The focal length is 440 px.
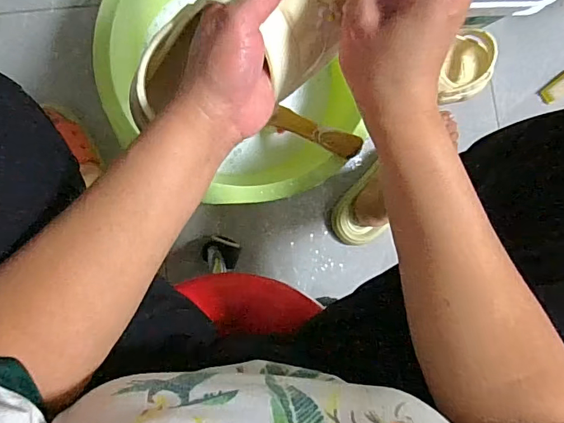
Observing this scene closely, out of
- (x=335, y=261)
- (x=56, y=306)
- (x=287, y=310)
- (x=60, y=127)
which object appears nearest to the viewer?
(x=56, y=306)

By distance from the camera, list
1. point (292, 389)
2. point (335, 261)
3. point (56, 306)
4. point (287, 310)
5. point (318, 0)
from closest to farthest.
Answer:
1. point (56, 306)
2. point (292, 389)
3. point (318, 0)
4. point (287, 310)
5. point (335, 261)

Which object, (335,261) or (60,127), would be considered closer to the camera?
(60,127)

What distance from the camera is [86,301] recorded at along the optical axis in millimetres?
252

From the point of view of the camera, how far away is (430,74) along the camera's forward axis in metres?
0.264

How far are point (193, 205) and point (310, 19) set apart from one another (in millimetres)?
153

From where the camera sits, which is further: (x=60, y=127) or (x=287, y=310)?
(x=60, y=127)

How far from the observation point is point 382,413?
25.4cm

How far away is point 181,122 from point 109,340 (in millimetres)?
145

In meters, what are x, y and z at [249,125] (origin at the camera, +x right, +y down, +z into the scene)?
(-0.023, -0.059, 0.295)

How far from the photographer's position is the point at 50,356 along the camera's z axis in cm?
24.3

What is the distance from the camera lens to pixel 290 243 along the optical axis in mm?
743

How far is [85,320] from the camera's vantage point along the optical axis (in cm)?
25.4

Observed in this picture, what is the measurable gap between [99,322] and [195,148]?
0.393 feet

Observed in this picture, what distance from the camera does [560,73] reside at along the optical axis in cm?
82.6

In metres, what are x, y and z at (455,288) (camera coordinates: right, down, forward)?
(0.104, 0.045, 0.288)

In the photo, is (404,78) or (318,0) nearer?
(404,78)

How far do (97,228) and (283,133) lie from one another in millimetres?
438

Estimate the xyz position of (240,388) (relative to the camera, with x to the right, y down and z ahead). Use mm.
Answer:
(-25, 99, 262)

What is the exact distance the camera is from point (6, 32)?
62.0 cm

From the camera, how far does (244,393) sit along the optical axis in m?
0.258

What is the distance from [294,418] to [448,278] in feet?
0.408

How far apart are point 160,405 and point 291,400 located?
0.234 ft
